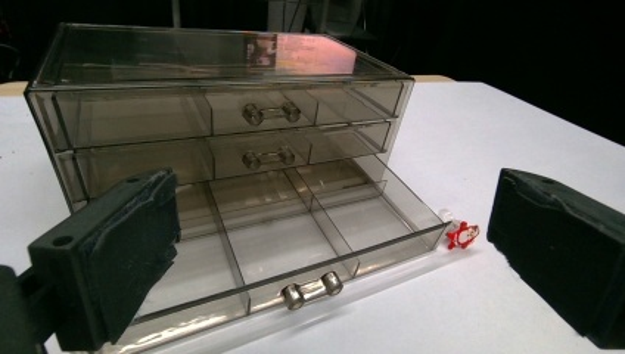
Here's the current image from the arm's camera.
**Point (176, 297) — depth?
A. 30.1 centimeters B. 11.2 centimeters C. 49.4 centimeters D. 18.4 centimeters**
D.

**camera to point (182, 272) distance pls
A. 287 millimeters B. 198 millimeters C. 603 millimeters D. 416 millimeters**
B.

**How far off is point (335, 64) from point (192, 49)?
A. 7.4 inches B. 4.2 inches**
B.

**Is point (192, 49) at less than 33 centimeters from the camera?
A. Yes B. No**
A.

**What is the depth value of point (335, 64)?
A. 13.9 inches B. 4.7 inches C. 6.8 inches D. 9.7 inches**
D.

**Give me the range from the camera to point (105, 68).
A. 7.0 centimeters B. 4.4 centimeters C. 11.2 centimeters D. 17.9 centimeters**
D.

